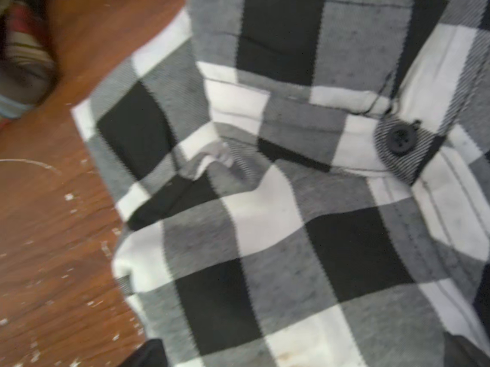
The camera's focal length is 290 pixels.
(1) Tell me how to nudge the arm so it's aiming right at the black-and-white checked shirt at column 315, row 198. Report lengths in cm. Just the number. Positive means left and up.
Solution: -1.4, +1.3
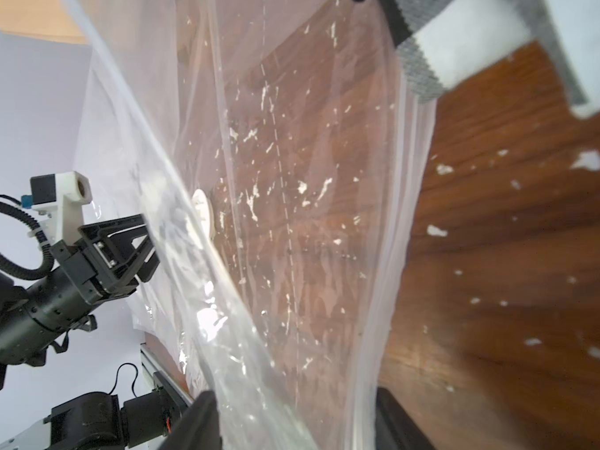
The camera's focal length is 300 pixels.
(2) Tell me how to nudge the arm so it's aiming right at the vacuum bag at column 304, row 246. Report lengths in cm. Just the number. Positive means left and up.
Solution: -1.6, +0.5
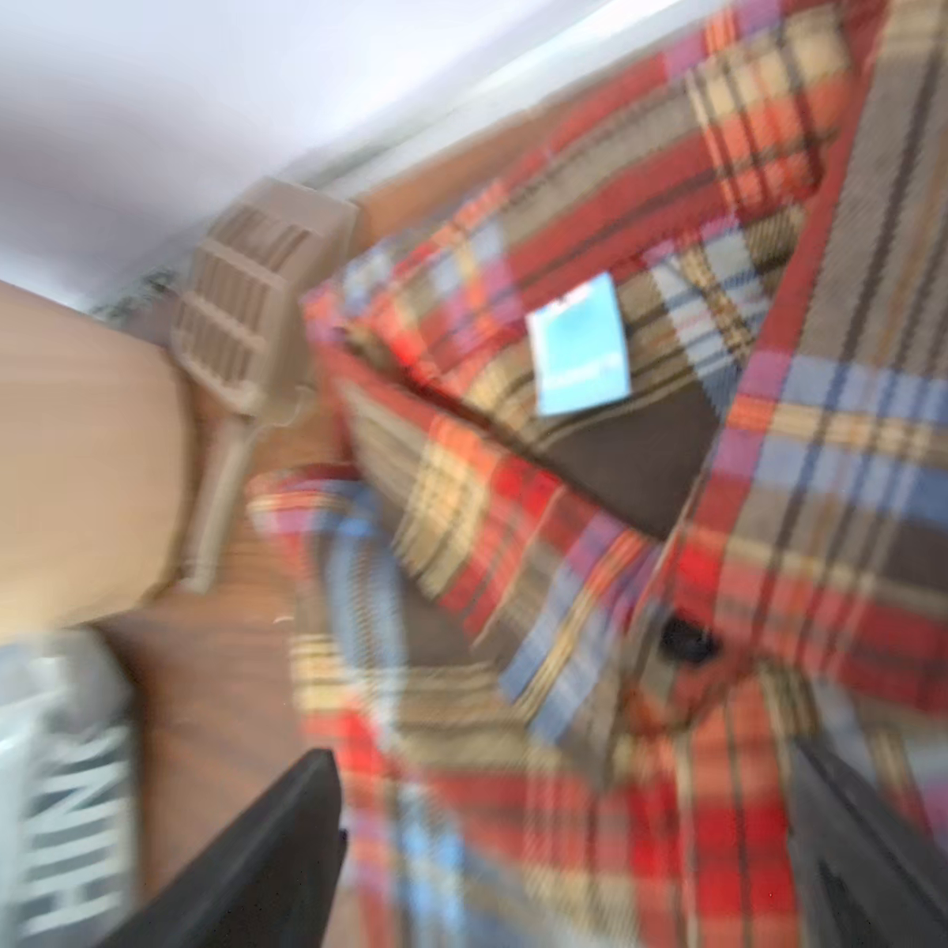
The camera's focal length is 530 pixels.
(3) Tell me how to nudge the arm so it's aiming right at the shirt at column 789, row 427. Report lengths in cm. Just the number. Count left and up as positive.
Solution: -5.0, +4.7
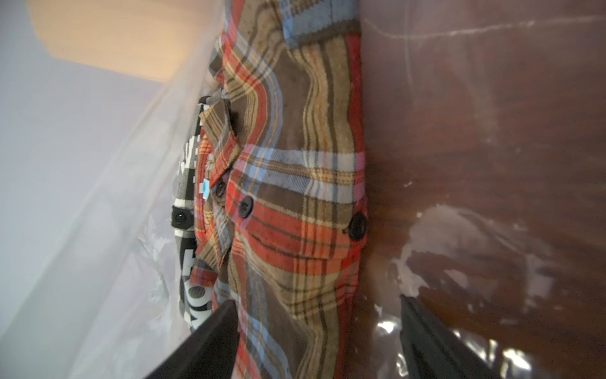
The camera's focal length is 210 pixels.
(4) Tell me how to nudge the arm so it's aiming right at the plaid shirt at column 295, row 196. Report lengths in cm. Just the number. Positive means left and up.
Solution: +0.8, +4.5
